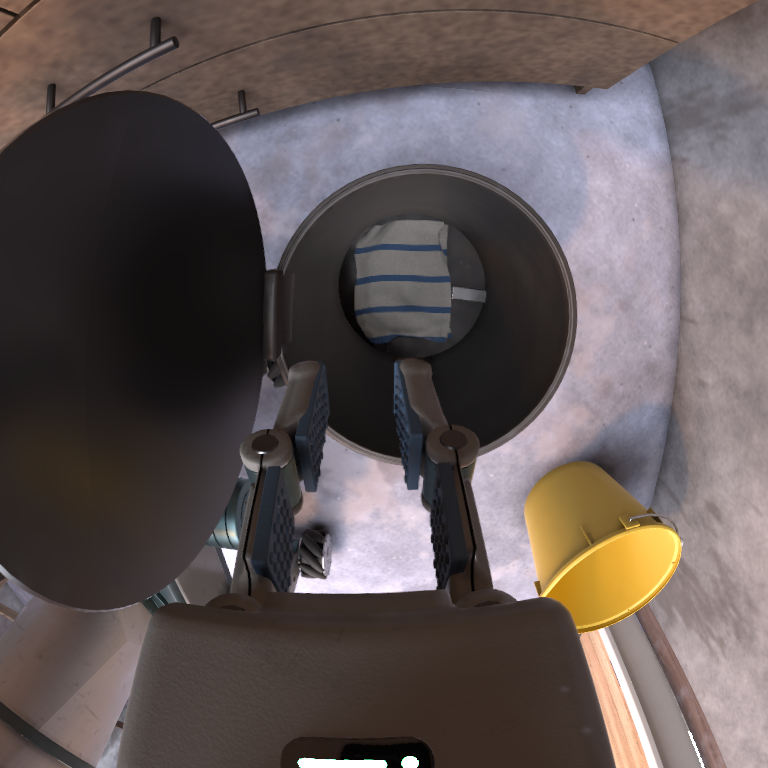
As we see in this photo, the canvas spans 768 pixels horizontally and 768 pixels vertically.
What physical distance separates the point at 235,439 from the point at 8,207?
0.682 feet

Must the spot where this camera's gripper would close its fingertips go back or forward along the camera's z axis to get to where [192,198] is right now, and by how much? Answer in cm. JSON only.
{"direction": "forward", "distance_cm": 1.9}

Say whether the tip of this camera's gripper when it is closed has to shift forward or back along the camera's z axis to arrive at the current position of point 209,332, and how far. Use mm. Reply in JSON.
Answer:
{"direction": "forward", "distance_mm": 62}

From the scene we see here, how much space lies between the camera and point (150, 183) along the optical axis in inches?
4.79

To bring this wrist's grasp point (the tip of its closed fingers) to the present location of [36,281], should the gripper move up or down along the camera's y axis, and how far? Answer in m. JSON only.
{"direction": "up", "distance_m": 0.040}

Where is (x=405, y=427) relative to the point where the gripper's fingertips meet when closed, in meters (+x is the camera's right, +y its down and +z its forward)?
(0.015, 0.004, -0.024)

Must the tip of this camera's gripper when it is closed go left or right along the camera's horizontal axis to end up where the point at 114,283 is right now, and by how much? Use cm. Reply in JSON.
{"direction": "left", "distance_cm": 9.4}

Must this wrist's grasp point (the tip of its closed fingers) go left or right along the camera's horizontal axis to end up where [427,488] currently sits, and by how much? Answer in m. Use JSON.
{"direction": "right", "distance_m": 0.021}

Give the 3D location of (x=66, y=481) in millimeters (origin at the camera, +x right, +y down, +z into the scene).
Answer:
(-113, 35, 99)

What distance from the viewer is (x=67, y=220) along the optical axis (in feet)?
0.280

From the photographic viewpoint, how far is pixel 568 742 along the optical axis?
0.097ft

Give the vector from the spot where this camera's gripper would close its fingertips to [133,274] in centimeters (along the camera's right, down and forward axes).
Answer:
(-9.3, -5.3, -0.9)

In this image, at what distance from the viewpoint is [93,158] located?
8.7 cm

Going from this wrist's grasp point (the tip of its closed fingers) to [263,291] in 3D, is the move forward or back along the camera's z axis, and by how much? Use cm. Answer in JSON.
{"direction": "forward", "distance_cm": 12.9}

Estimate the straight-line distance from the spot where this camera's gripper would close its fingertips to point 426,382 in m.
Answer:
0.026

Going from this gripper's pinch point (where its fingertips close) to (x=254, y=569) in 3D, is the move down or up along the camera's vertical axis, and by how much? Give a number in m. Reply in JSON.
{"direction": "down", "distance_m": 0.031}

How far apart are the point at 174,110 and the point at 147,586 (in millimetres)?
225

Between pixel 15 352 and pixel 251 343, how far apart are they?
185mm

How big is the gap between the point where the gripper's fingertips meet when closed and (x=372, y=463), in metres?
0.610

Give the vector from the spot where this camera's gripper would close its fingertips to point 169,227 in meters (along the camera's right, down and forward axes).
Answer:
(-0.089, -0.080, 0.007)
